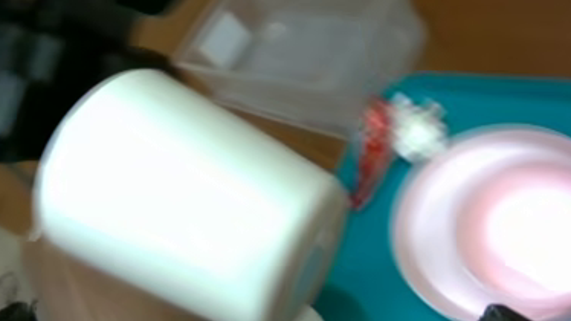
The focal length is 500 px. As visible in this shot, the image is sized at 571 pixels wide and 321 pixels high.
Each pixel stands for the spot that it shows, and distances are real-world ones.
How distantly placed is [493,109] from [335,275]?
236mm

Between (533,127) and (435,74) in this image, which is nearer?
(533,127)

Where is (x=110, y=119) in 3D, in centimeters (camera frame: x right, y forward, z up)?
(-5.5, 15.3, 1.3)

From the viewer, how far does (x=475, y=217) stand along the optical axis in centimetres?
46.4

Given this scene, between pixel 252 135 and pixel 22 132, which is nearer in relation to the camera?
pixel 252 135

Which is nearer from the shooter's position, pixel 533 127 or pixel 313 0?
pixel 533 127

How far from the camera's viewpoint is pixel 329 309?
503 millimetres

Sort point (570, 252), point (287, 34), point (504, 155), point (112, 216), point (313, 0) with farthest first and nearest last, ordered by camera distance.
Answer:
point (287, 34)
point (313, 0)
point (504, 155)
point (570, 252)
point (112, 216)

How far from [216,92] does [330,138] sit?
24.2cm

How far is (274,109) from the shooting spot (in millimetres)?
692

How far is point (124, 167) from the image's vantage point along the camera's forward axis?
15.0 cm

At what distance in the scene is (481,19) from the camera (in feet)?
1.957

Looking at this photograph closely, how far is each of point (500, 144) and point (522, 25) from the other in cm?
17.3

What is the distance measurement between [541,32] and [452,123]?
0.136 m

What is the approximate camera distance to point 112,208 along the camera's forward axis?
0.489 feet

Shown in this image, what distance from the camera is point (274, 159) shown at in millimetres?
161

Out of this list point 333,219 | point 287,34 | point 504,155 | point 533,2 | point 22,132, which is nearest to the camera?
point 333,219

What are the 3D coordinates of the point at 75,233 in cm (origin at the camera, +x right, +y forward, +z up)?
(-6.7, 15.5, -2.3)

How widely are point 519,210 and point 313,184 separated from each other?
0.350m

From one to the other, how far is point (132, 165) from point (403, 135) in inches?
16.18

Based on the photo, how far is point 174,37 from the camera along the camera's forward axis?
992 mm

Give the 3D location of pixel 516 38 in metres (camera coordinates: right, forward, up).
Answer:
(0.253, 0.554, 0.134)

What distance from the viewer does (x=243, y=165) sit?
0.155 m
